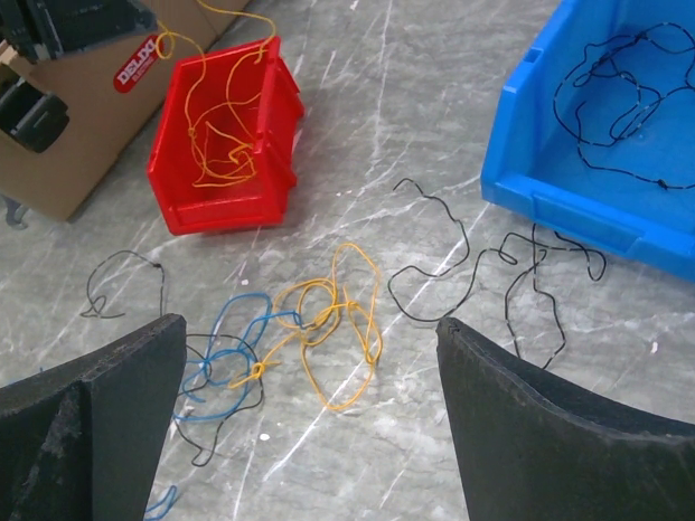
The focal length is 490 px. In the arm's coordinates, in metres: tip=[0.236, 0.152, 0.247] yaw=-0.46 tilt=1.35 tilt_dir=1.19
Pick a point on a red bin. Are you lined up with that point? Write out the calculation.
Red bin: at (257, 159)
Spot straight below the gripper: (435, 432)
Error right in the picture: about -0.116 m
Error up in the picture: about 0.218 m
Picture right, in the arm's axes = (cos(yaw), sin(yaw)) = (cos(-0.46), sin(-0.46)) = (0.896, -0.444)
Picture up, in the arm's axes = (-sin(yaw), cos(yaw)) = (0.444, 0.896)
Move = error right * picture right + error up * picture up = -0.116 * (0.896, -0.444) + 0.218 * (0.444, 0.896) = (-0.007, 0.247) m
Target = tip + move = (0.236, 0.152) + (-0.007, 0.247) = (0.229, 0.399) m
Distance to move = sqrt((-0.007)^2 + 0.247^2) = 0.247 m
Lined up (within 0.02 m)? 0.247 >= 0.02, so no
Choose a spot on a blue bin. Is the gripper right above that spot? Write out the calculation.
Blue bin: at (634, 220)
Spot straight below the gripper: (435, 432)
Error right in the picture: about 0.148 m
Error up in the picture: about 0.116 m
Picture right, in the arm's axes = (cos(yaw), sin(yaw)) = (cos(-0.46), sin(-0.46)) = (0.896, -0.444)
Picture up, in the arm's axes = (-sin(yaw), cos(yaw)) = (0.444, 0.896)
Move = error right * picture right + error up * picture up = 0.148 * (0.896, -0.444) + 0.116 * (0.444, 0.896) = (0.184, 0.038) m
Target = tip + move = (0.236, 0.152) + (0.184, 0.038) = (0.420, 0.190) m
Distance to move = sqrt(0.184^2 + 0.038^2) = 0.188 m
Lined up (within 0.02 m)? 0.188 >= 0.02, so no
